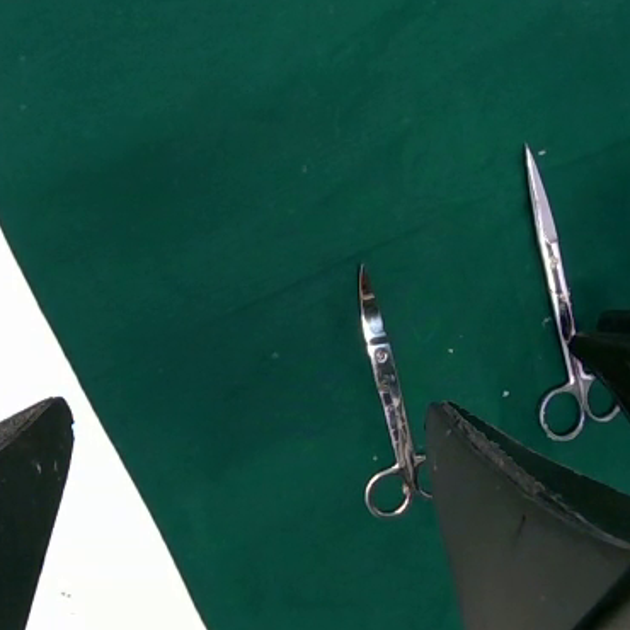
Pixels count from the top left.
**Question:** Tell me whether the scissors at column 380, row 351 sits left of the fingers.
**Answer:** No

**Question:** Relative to the hand, does the dark green cloth drape fall on the left or right?
**Answer:** Left

**Question:** Would the scissors at column 380, row 351 remain out ahead of the end effector after it moves 200 mm forward?
**Answer:** No

**Question:** Forward gap along the gripper's pointing direction between gripper tips and the dark green cloth drape? Answer in mm.
**Answer:** 171 mm

